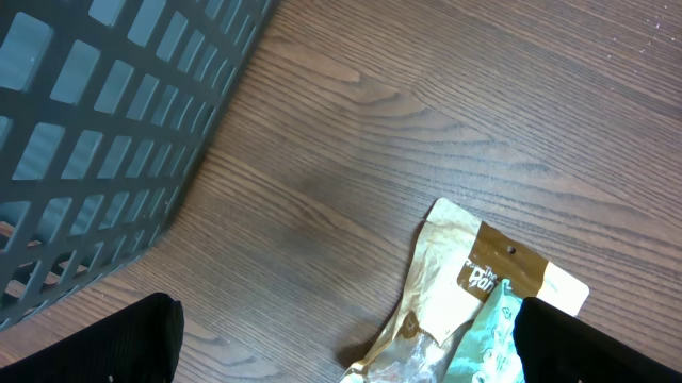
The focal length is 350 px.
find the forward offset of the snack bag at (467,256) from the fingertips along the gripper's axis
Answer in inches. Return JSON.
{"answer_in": 6.5}
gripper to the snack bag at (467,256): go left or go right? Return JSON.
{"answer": "right"}
